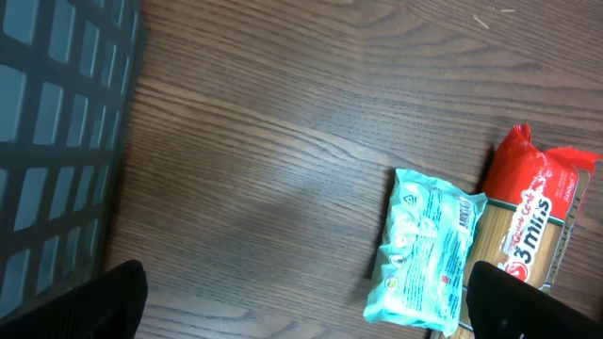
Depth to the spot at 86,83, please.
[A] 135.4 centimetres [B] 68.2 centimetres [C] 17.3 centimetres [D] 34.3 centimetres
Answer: C
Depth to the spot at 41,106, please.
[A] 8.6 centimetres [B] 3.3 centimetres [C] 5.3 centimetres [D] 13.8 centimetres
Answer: D
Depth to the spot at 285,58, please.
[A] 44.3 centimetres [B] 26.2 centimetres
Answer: B
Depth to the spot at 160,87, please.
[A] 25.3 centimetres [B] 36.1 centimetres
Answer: A
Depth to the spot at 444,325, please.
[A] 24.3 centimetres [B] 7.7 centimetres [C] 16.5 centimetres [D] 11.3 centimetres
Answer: A
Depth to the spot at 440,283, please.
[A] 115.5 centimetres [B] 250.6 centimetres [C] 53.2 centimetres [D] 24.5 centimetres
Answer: D
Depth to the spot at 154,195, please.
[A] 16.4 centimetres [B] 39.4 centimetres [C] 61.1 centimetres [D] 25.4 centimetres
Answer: D
